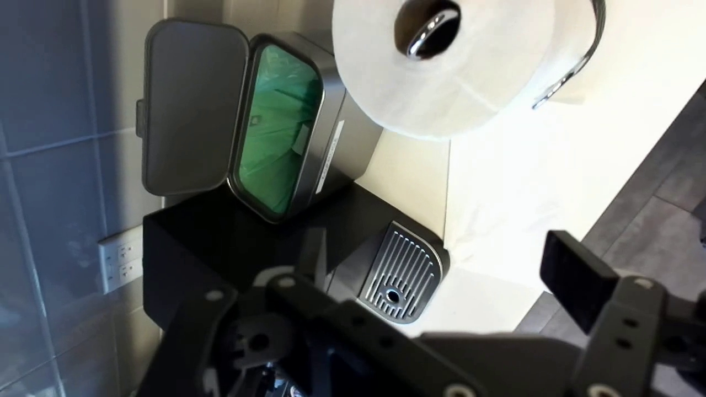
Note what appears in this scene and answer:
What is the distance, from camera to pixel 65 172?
549 millimetres

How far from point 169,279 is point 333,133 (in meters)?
0.303

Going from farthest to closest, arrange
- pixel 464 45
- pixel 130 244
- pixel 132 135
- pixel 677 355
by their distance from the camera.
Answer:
pixel 130 244, pixel 132 135, pixel 464 45, pixel 677 355

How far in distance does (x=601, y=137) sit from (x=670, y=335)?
47.2 cm

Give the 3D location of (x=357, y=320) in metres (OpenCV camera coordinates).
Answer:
(0.000, 0.027, 0.091)

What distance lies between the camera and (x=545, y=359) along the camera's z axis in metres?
0.088

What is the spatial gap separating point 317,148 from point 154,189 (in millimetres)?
219

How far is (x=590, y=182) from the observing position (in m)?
0.535

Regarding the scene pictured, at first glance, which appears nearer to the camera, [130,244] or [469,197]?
[469,197]

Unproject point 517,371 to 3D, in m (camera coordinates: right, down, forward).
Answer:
(0.034, 0.036, 0.085)

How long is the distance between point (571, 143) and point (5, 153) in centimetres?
69.6

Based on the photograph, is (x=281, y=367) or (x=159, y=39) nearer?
(x=281, y=367)

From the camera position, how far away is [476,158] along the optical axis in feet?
1.972

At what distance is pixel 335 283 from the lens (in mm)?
602

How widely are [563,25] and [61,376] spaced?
0.943m

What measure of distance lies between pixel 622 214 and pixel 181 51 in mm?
1415

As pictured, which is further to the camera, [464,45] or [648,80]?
[648,80]

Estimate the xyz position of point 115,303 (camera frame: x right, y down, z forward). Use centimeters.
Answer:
(-45.7, 19.7, 76.8)

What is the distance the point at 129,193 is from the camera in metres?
0.658

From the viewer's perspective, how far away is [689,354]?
0.113 m

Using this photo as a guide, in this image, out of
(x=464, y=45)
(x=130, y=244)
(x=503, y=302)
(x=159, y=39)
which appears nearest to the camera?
(x=464, y=45)

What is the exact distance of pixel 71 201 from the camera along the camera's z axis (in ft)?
1.904

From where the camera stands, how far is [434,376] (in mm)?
72
